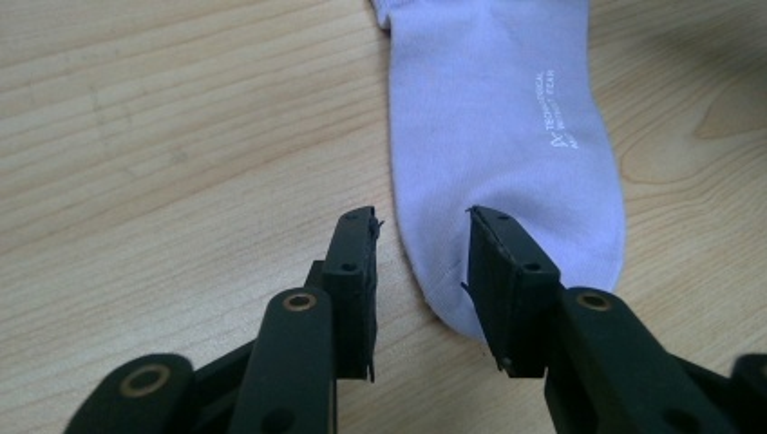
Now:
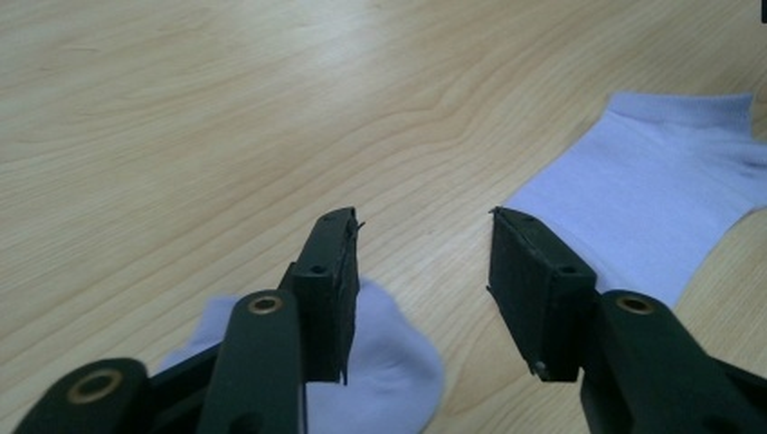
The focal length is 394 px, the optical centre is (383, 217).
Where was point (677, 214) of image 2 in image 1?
out of view
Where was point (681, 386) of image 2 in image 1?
on the gripper
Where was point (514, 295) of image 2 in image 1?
on the gripper
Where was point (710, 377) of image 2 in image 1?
on the gripper
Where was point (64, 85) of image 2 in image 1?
out of view
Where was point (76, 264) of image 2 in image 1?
out of view
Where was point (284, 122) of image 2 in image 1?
out of view
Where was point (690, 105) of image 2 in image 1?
out of view
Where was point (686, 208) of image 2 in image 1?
out of view
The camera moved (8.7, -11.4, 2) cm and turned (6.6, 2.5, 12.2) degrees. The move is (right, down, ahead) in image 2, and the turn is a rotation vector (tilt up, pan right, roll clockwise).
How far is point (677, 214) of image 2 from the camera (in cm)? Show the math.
Match in image 1: out of view, so can't triangulate
Depth ≈ 19.3 cm
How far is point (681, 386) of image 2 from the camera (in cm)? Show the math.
Match in image 1: it moves with the camera, so can't triangulate
Depth ≈ 5.0 cm
